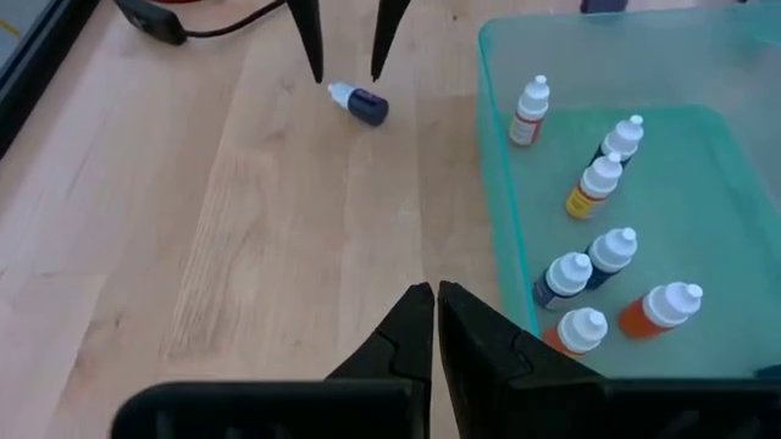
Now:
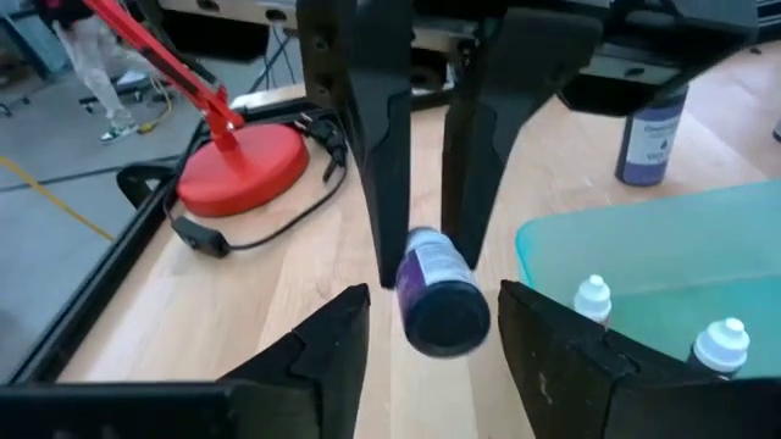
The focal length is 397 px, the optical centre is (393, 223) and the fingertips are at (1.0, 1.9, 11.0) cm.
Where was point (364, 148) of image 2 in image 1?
out of view
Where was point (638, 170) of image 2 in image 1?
[602, 3]
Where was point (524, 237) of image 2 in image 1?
[487, 33]
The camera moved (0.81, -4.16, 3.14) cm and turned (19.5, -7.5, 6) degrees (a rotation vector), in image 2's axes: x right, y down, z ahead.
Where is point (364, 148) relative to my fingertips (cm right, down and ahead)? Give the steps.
Match in image 1: out of view, so can't triangulate
Depth ~ 11.3 cm
Right of the camera = (x - centre x) * depth / focal length = (364 - 393) * 11.3 / 397 = -0.8 cm
Down from the camera = (y - centre y) * depth / focal length = (148 - 223) * 11.3 / 397 = -2.1 cm
From the fingertips = (right, down, depth) - fingertips = (-0.8, -2.1, 11.3) - (1.0, 1.9, 11.0) = (-1.8, -4.0, 0.3) cm
Would closing now pinch that exact spot? no
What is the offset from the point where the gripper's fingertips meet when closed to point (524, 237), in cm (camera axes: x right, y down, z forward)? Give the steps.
Match in image 1: (487, 33)
Lens distortion: small
With the camera's turn undone = (487, 33) rotated by (-19.5, 7.5, -6) degrees = (519, 166)
Shift in y = 166 - 237 = -71 px
Pixels from centre = 166 - 223 = -57 px
Depth = (focal length * move down - pixels from centre * move ahead) / shift = (397 * (-4.16) - (-57) * 3.14) / (-71) = (-1651.52 - (-178.98)) / (-71) = -1472.54 / (-71) = 20.7 cm
Right of the camera = (x - centre x) * depth / focal length = (524 - 393) * 20.7 / 397 = 6.8 cm
Down from the camera = (y - centre y) * depth / focal length = (237 - 223) * 20.7 / 397 = 0.7 cm
From the fingertips = (right, down, depth) - fingertips = (6.8, 0.7, 20.7) - (1.0, 1.9, 11.0) = (5.8, -1.2, 9.7) cm
Would closing now pinch that exact spot? no
